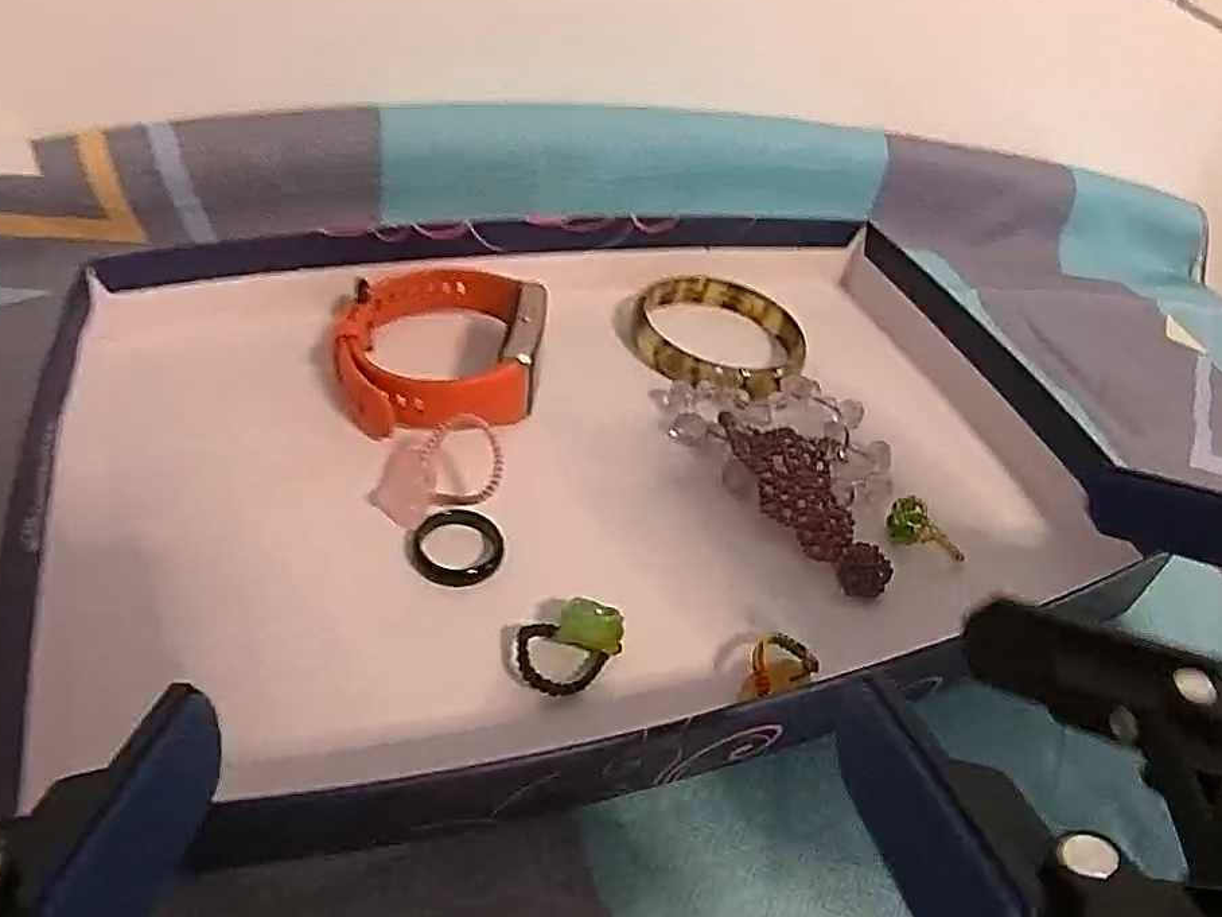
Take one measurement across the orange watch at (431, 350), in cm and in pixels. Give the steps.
Real size ≈ 5.7 cm
Opposite edges: (334, 360), (541, 339)
Size in the image = √((541 - 334)² + (360 - 339)²) = 208 px
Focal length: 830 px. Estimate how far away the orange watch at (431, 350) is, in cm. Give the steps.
Distance from the camera = focal length · real size / size in the image = 830 · 5.7 / 208 = 22.7 cm
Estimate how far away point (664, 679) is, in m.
0.179
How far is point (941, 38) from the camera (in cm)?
35.7
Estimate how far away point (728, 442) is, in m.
0.229
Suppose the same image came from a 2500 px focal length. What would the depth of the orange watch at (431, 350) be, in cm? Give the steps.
Distance from the camera = focal length · real size / size in the image = 2500 · 5.7 / 208 = 68.5 cm
